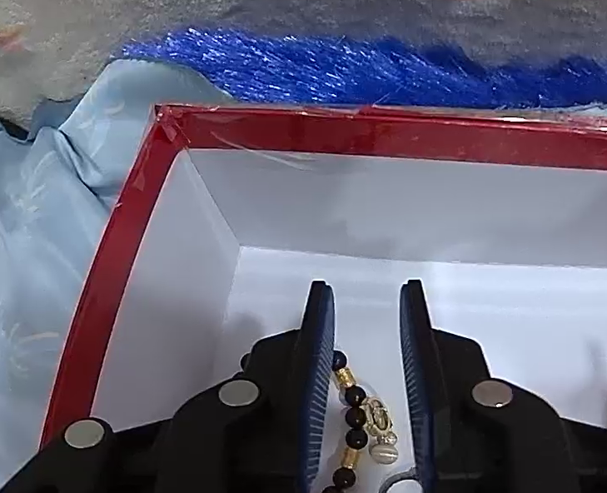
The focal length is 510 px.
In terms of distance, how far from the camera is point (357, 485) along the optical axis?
0.569 feet

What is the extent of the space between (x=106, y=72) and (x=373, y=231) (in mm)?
148

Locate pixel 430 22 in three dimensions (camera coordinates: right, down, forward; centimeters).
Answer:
(5.6, -9.9, 20.8)

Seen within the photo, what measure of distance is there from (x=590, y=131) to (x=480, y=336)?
95mm

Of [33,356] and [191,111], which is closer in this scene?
[191,111]

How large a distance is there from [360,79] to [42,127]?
198 millimetres

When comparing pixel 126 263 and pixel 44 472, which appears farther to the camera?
pixel 126 263

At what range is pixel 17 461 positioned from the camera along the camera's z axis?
198 millimetres

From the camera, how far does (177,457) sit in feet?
0.230

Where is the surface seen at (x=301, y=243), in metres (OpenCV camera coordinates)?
(-0.001, -0.001, 0.207)

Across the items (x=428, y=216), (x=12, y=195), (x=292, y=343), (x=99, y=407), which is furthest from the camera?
(x=12, y=195)

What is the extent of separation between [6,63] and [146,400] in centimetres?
21.4

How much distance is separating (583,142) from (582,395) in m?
0.103

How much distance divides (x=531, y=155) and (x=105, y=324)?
0.422ft

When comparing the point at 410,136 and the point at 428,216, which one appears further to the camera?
the point at 428,216

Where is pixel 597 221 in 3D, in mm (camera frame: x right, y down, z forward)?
(102, -6, 158)

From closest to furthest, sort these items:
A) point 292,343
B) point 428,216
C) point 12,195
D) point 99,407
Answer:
point 292,343 < point 99,407 < point 428,216 < point 12,195

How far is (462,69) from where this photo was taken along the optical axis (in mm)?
228

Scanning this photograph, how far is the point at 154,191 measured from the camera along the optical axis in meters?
0.149

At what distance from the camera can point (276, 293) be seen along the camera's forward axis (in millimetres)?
210

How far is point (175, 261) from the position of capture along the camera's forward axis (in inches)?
6.56

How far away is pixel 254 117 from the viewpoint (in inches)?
5.72

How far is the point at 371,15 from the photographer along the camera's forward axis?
0.689 ft
